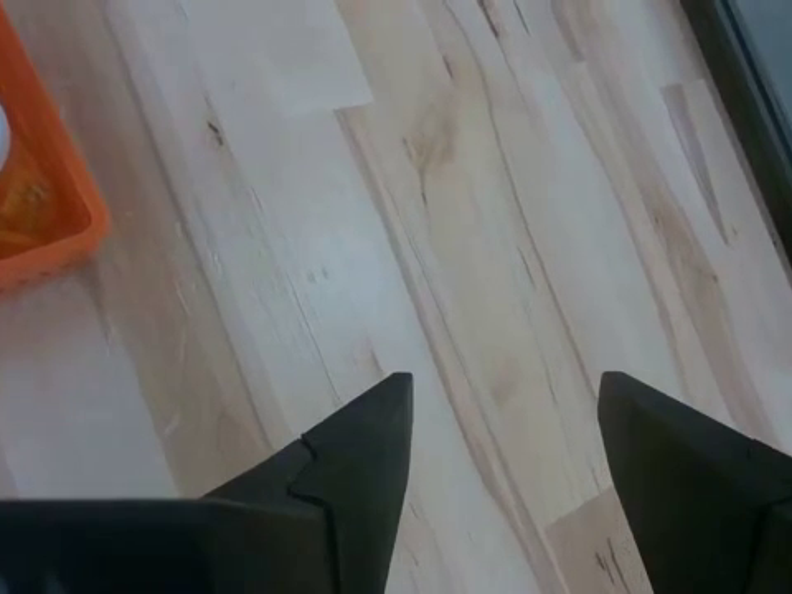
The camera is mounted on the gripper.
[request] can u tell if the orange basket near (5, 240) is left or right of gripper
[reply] left
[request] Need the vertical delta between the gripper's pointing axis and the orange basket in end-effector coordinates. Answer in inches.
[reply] up 0.7
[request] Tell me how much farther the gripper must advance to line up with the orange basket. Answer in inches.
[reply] 1.9
